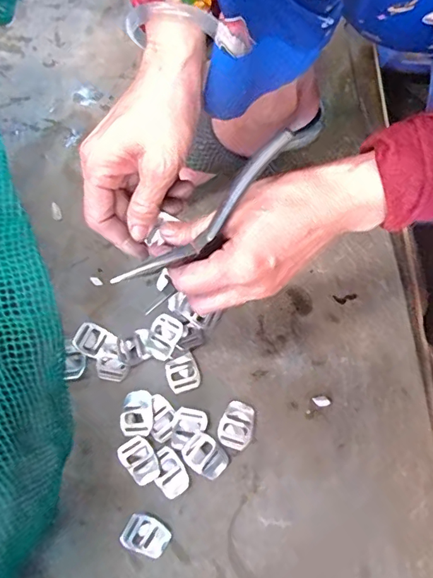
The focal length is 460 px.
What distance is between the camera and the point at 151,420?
410mm

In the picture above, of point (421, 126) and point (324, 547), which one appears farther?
point (324, 547)

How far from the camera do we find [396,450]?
0.413 metres

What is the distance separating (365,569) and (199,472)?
16.3 cm

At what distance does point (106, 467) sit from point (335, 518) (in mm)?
205

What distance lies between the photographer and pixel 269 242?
26.9cm

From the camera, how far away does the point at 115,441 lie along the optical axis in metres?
0.414

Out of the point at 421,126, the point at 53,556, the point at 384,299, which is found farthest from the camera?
the point at 384,299

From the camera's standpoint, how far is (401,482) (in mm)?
408

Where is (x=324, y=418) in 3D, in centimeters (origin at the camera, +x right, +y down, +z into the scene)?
(9.8, 11.7, 41.8)

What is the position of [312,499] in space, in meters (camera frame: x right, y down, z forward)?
(0.084, 0.184, 0.403)

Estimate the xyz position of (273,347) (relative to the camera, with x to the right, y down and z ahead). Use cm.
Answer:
(5.4, 5.5, 43.6)

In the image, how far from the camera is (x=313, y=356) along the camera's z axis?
17.06 inches

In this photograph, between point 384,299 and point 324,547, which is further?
point 384,299

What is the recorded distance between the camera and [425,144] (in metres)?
0.256

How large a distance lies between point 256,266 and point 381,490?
265 mm

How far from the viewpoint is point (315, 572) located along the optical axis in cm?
39.1

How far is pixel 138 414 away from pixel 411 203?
28.2cm

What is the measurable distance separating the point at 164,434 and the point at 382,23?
377 millimetres

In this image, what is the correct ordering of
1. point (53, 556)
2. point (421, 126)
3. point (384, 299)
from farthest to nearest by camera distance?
1. point (384, 299)
2. point (53, 556)
3. point (421, 126)

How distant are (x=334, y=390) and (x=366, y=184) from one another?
21.9cm

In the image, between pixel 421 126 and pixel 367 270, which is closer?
pixel 421 126

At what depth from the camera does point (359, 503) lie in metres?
0.405
